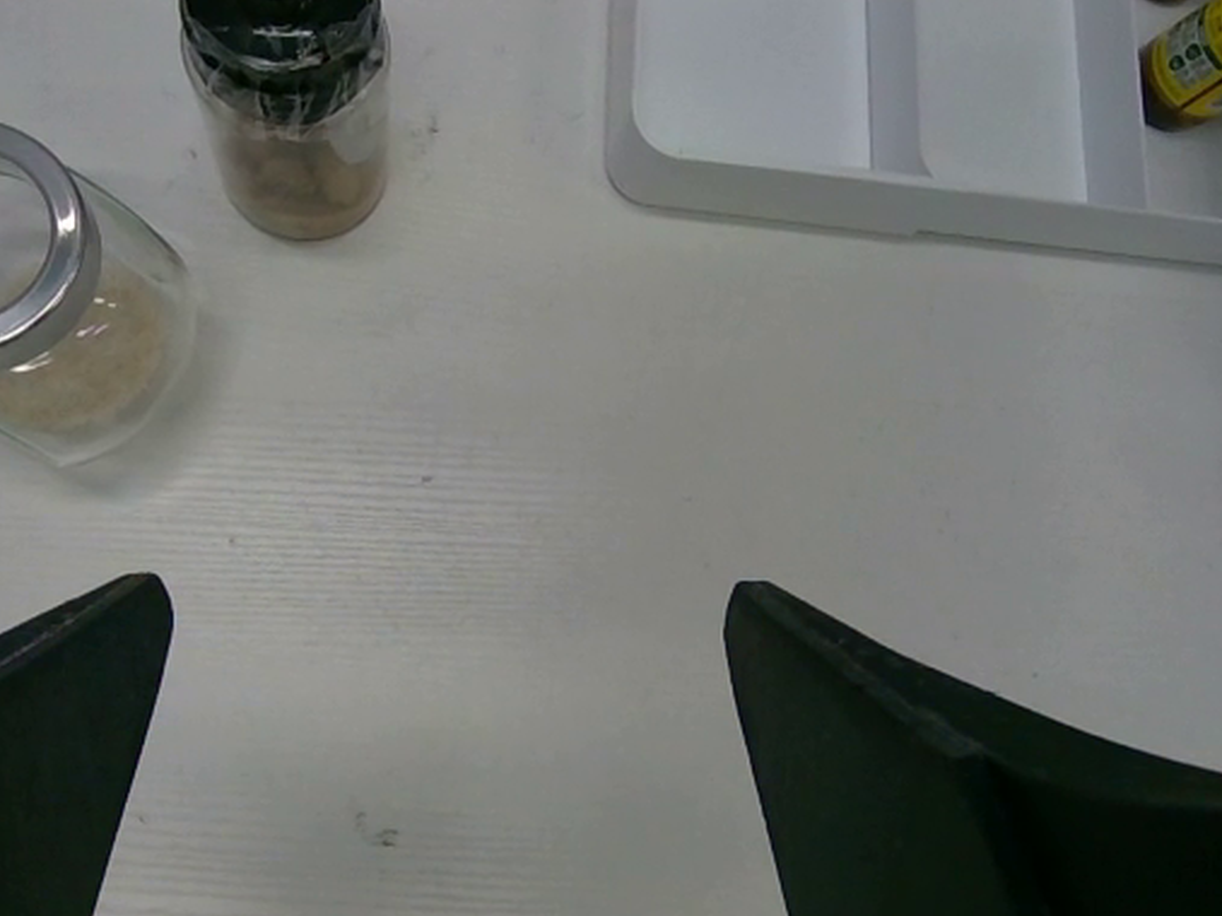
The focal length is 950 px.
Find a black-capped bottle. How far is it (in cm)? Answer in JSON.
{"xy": [288, 90], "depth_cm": 26.8}
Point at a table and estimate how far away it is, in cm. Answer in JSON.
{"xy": [492, 500], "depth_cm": 35.7}
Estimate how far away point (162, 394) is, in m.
0.314
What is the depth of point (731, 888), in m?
0.343
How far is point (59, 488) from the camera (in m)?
0.338
